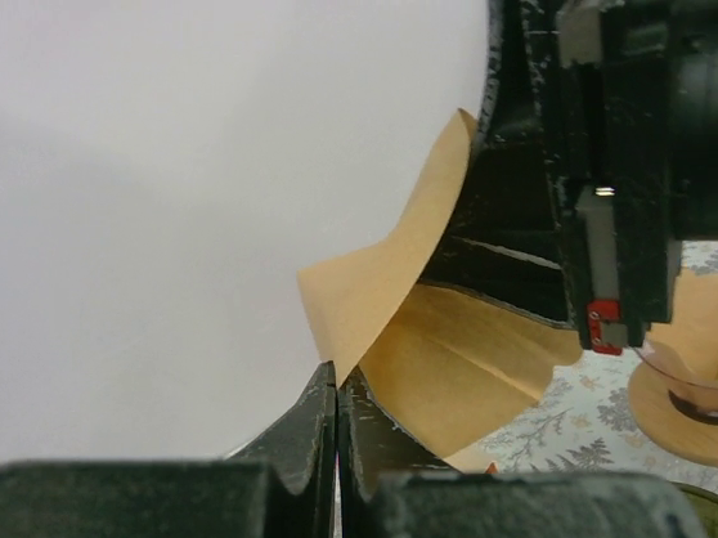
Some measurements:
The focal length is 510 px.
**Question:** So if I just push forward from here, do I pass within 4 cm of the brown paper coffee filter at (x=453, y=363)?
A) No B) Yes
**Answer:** A

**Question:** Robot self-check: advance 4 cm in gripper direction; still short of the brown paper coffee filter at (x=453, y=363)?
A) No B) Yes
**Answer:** A

